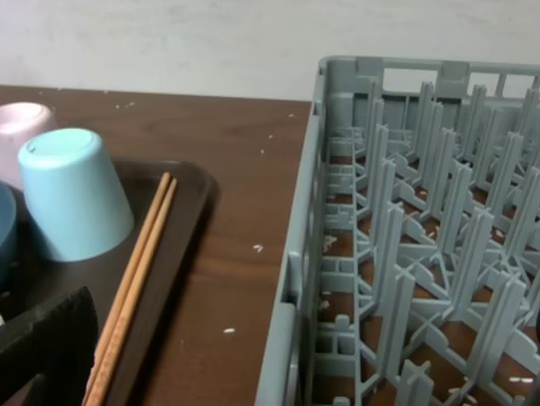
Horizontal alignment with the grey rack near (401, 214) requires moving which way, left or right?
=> right
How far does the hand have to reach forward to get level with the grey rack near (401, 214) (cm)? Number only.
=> 14.8
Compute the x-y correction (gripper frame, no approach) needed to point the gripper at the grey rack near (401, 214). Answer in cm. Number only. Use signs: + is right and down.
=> (4.7, 6.2)
